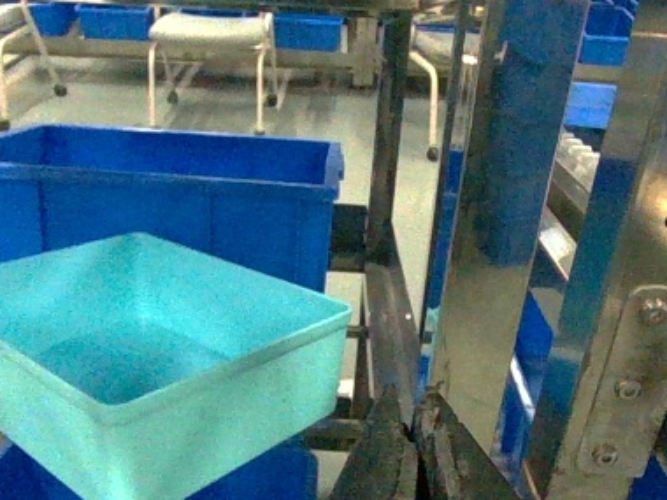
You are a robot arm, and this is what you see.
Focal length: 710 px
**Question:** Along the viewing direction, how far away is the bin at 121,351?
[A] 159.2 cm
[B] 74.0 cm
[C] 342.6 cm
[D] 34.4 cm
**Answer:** B

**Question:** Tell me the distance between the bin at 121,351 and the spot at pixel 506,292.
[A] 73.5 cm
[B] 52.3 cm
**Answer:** B

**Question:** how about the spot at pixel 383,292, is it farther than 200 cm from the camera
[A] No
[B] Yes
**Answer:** A

